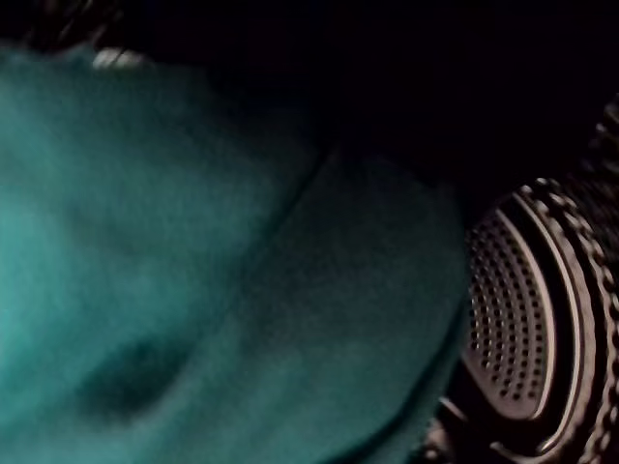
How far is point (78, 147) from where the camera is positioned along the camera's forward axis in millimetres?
50

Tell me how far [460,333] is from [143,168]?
0.237ft

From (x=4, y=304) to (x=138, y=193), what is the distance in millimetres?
28

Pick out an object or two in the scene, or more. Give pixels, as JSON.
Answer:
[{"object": "teal cloth", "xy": [175, 290]}]

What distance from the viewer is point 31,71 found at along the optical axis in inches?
1.95

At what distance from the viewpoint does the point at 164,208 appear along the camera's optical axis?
2.01 inches

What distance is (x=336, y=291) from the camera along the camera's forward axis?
2.13 inches

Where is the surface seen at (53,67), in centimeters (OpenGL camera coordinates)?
(-4.6, 3.0, -5.0)

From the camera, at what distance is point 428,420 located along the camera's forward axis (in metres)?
0.062

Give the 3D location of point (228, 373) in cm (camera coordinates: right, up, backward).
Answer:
(-1.6, -2.4, -5.3)

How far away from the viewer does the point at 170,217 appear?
0.051m

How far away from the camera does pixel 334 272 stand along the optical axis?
0.178 feet

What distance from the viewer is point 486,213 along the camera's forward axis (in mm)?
73

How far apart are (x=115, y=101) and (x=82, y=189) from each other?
17 mm

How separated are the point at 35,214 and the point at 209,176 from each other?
0.029m
